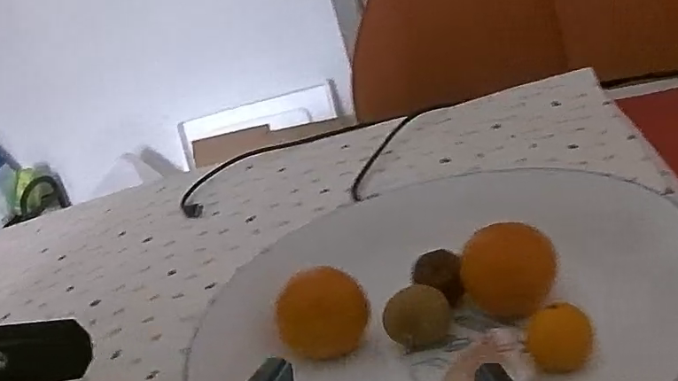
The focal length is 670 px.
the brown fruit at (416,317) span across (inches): 1.1
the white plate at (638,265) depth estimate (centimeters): 25.3
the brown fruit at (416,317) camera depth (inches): 10.4
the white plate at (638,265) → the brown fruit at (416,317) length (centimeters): 9.2
